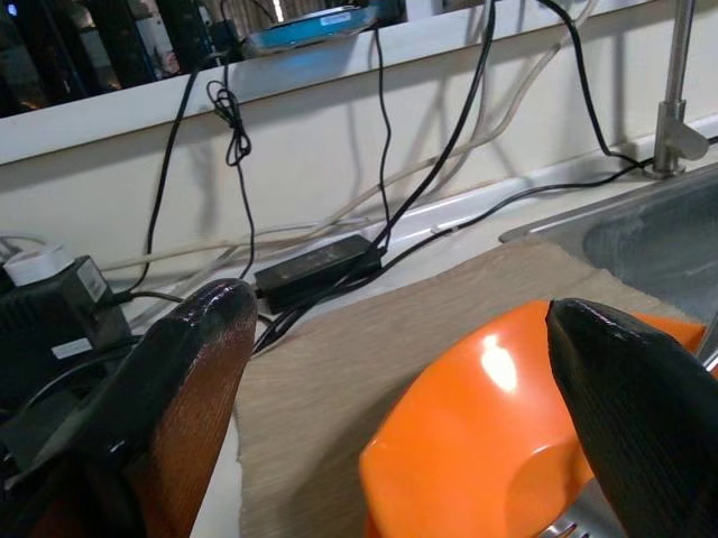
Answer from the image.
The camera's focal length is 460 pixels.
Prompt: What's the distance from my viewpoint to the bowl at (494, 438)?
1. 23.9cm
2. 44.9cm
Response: 1. 23.9cm

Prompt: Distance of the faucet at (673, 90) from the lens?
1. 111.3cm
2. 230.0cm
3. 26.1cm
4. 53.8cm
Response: 4. 53.8cm

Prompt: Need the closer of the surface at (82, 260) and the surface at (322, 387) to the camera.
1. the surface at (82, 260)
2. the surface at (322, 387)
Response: 2. the surface at (322, 387)

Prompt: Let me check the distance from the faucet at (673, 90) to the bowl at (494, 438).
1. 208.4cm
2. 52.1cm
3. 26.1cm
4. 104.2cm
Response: 2. 52.1cm

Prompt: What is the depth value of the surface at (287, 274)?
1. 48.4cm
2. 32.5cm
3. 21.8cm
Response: 1. 48.4cm

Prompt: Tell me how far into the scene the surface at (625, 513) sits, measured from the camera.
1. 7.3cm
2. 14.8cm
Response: 1. 7.3cm

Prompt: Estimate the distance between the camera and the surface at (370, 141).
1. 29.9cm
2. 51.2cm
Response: 2. 51.2cm

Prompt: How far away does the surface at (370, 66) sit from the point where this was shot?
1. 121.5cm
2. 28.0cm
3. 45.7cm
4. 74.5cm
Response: 3. 45.7cm

